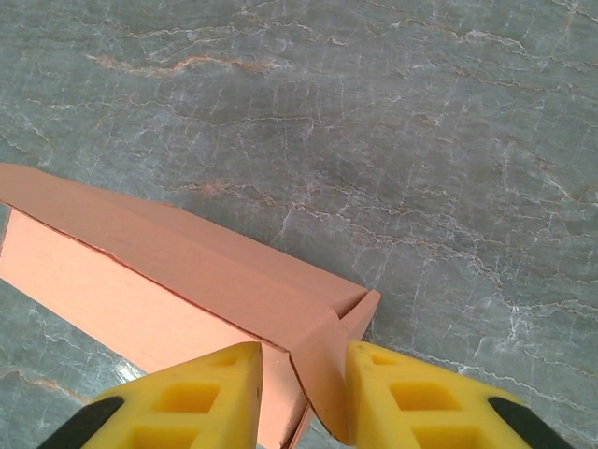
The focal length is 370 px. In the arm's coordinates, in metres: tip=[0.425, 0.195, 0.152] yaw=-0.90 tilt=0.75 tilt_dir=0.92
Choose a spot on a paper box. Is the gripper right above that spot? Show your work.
Paper box: at (187, 262)
Going straight down, the gripper lands at: (304, 359)
Offset right in the picture ≈ -0.038 m
Offset up in the picture ≈ 0.028 m
Picture right, in the arm's axes = (cos(yaw), sin(yaw)) = (cos(-0.90), sin(-0.90)) = (0.622, -0.783)
Picture up, in the arm's axes = (-sin(yaw), cos(yaw)) = (0.783, 0.622)
Move = offset right · picture right + offset up · picture up = -0.038 · (0.622, -0.783) + 0.028 · (0.783, 0.622) = (-0.002, 0.047) m
Goal = tip + move = (0.425, 0.195) + (-0.002, 0.047) = (0.423, 0.242) m
Length of the move = √((-0.002)² + 0.047²) = 0.047 m
Lined up (within 0.02 m)? 0.047 ≥ 0.02, so no
